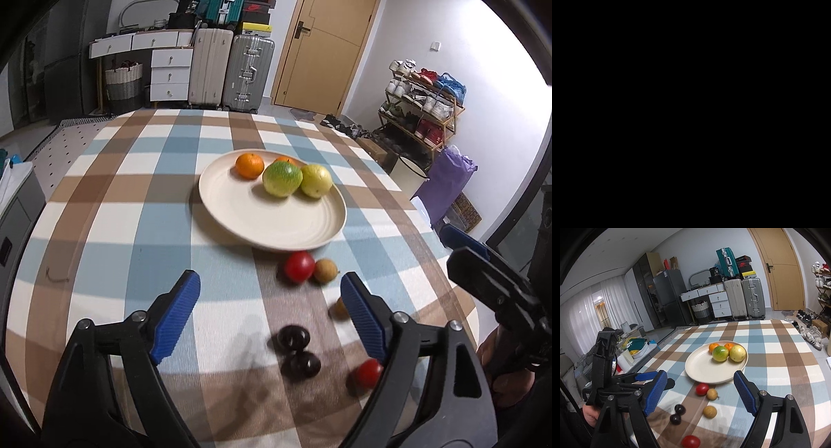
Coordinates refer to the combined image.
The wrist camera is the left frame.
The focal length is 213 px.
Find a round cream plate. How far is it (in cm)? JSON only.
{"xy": [241, 214], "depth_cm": 25.1}
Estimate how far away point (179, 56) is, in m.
1.237
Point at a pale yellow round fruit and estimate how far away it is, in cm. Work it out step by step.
Location: (316, 181)
Opposite edges: (315, 199), (318, 164)
Apparent size = sqrt((318 - 315)**2 + (199 - 164)**2) = 35 px
Physical size ~ 4.9 cm
Distance from the camera = focal length * physical size / apparent size = 213 * 4.9 / 35 = 29.8 cm
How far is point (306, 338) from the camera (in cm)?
14.6
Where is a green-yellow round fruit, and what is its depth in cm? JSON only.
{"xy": [282, 179], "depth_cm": 26.1}
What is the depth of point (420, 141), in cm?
115.1
